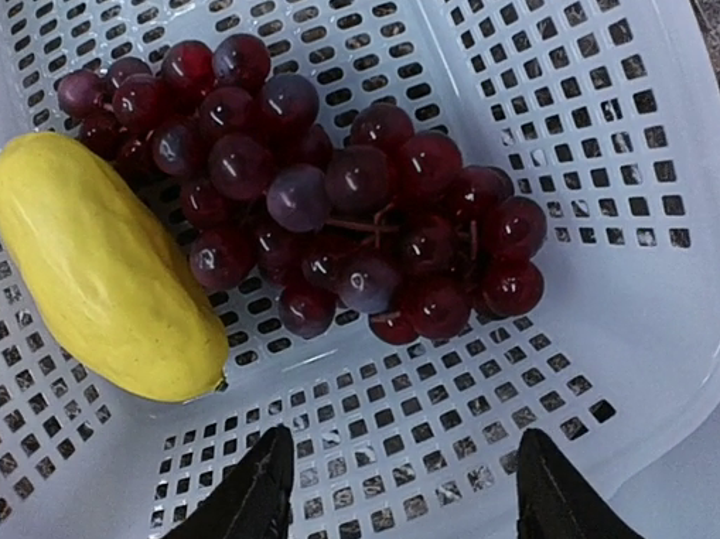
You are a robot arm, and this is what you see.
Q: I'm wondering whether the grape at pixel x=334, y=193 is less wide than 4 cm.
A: yes
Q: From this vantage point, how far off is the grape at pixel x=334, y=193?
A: 13.6 cm
